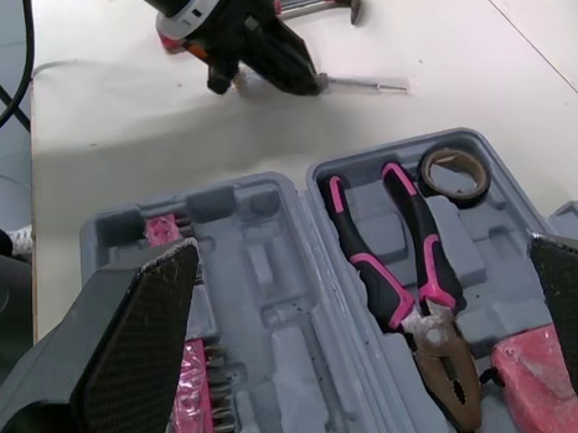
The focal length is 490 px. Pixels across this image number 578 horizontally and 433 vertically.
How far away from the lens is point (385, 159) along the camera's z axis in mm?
298

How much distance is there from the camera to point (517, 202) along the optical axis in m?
0.274

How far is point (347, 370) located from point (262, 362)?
0.135ft

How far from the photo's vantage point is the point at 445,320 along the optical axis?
9.22 inches

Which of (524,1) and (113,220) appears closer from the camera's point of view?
(113,220)

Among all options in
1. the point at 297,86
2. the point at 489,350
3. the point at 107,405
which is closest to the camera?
the point at 107,405

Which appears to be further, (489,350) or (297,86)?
(297,86)

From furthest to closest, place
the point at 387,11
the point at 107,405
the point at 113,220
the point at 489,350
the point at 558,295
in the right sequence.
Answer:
the point at 387,11, the point at 113,220, the point at 489,350, the point at 558,295, the point at 107,405

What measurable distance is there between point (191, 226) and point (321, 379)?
0.115m

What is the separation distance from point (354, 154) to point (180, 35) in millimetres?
128

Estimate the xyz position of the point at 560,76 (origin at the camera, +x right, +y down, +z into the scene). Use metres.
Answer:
(0.213, -0.110, 0.361)

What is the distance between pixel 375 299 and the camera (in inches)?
9.64

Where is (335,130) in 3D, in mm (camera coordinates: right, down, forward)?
(33, -59, 332)

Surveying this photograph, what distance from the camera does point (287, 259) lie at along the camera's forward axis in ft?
0.883

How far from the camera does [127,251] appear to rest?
11.12 inches

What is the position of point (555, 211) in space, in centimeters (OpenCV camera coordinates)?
(14.9, -0.3, 25.9)

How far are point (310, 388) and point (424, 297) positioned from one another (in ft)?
0.239

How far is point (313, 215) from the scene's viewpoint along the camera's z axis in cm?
28.1

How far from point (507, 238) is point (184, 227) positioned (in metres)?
0.186

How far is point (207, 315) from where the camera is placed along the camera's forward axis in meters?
0.248

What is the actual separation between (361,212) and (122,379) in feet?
0.745

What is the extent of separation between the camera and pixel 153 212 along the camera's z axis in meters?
0.281

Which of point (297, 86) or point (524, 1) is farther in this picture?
point (524, 1)
